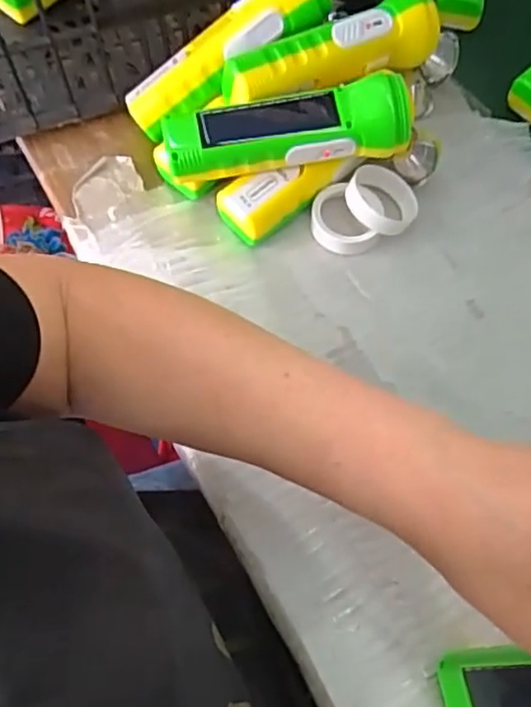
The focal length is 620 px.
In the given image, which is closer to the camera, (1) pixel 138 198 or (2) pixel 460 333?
(2) pixel 460 333

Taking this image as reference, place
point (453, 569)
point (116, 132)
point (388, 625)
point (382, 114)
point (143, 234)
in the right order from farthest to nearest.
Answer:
point (116, 132) > point (143, 234) > point (382, 114) > point (388, 625) > point (453, 569)

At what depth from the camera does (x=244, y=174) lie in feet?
1.44

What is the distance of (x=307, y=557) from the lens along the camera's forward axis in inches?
14.11

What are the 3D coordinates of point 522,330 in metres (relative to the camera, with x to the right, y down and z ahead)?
(0.177, -0.015, 0.421)

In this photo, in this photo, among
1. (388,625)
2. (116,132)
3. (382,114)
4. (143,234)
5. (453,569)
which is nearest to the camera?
(453,569)

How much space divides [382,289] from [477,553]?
0.836 ft

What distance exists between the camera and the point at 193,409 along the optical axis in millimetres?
271

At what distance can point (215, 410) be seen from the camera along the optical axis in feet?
0.88

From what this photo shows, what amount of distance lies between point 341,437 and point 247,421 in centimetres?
4.2

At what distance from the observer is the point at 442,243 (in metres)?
0.45

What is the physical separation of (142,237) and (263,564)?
0.24 meters

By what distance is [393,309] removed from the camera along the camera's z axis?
1.427ft

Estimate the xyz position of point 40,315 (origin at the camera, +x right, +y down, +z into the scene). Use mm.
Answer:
(-98, -16, 284)

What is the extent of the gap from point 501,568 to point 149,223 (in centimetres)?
34.7

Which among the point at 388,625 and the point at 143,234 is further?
the point at 143,234

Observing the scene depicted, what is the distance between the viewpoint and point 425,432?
0.24 meters

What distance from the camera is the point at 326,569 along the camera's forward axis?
0.35 m

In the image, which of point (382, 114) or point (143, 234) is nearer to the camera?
point (382, 114)

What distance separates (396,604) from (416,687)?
0.04 m

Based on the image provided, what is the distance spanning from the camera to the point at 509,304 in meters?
0.43

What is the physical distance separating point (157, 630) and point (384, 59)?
0.41 m

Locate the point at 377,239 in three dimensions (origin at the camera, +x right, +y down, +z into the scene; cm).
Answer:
(8.1, -8.1, 45.2)
